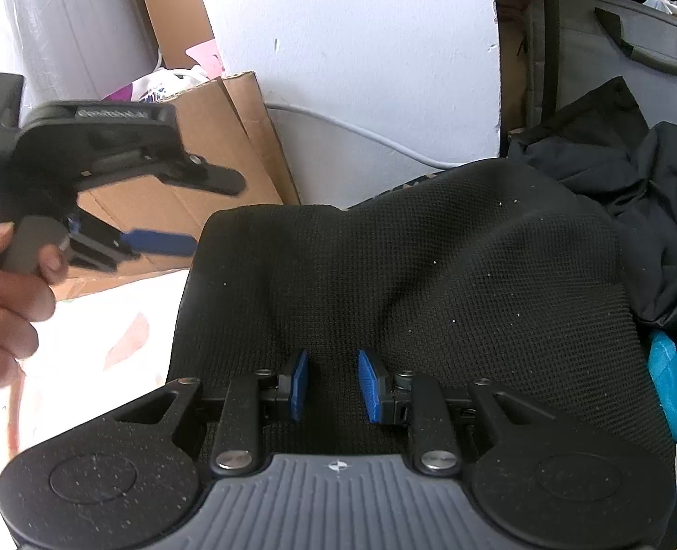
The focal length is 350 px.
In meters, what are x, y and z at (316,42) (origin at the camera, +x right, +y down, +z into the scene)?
(-0.018, -0.182, 0.227)

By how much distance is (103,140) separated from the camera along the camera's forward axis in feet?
0.388

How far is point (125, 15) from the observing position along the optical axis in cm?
41.7

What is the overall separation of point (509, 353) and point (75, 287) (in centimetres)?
58.6

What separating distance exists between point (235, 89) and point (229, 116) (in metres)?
0.023

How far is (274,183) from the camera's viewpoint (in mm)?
294

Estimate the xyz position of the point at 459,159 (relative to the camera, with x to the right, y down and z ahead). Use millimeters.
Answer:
(110, -105, 289)

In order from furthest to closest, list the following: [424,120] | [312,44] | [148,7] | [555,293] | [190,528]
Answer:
[148,7]
[424,120]
[312,44]
[555,293]
[190,528]

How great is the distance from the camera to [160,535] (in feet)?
0.114

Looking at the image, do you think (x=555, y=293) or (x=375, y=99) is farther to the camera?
(x=375, y=99)

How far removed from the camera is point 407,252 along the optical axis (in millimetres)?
166

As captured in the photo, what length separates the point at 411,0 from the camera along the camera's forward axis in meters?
0.197

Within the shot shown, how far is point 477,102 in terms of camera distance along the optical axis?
253mm

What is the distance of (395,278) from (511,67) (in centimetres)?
46.3

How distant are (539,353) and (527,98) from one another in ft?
1.430

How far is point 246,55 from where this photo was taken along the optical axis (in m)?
0.233

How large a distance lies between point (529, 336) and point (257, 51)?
0.274 meters

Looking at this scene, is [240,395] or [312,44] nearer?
[240,395]

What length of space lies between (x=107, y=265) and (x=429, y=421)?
0.203 metres

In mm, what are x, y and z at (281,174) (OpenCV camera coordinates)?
(-50, -89, 293)

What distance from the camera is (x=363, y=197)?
31.8 cm

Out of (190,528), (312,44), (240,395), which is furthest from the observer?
(312,44)

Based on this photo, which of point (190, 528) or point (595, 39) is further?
point (595, 39)
